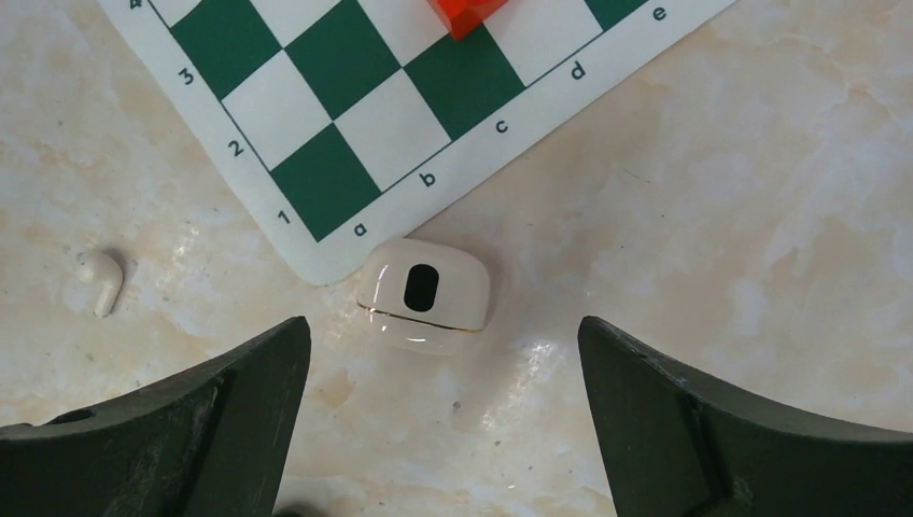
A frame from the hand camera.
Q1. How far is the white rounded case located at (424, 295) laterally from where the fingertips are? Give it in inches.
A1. Left by 0.3 inches

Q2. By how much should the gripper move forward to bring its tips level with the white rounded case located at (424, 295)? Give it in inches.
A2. 1.1 inches

